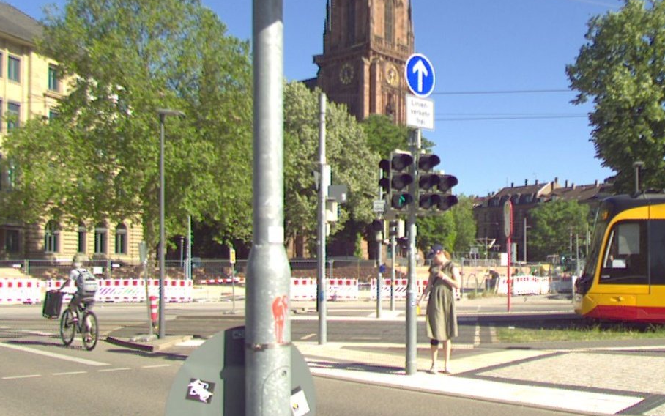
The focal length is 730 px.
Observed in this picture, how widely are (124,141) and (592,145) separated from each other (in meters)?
29.5

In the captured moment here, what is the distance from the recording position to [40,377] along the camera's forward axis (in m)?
10.6

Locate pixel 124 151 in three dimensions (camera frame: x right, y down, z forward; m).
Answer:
(-12.77, -3.35, 46.94)

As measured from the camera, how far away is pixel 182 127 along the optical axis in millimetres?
45072

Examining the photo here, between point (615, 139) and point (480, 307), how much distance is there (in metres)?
19.6

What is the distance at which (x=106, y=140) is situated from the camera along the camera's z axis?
5456 centimetres

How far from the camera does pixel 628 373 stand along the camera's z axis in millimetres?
9604

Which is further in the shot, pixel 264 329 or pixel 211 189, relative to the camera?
pixel 211 189

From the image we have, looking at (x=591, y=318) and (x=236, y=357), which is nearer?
(x=236, y=357)

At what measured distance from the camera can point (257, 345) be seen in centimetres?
1511

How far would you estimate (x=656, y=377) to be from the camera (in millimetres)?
9359

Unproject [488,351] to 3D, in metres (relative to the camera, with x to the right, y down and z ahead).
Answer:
(2.94, 2.61, 13.34)

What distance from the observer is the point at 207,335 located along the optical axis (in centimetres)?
1794

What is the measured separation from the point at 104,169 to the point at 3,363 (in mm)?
35218

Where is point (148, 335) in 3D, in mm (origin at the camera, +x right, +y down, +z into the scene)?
(-4450, 3037, 18114)

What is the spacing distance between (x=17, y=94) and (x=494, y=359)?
59543 mm

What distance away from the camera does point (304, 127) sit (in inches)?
2223

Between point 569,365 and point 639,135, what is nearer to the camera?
point 569,365

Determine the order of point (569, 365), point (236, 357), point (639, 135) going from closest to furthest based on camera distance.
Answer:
point (569, 365), point (236, 357), point (639, 135)

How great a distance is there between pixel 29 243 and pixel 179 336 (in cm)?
4956

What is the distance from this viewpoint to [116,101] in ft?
180

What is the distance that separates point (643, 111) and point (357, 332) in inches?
1641

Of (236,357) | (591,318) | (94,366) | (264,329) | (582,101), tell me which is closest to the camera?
(94,366)
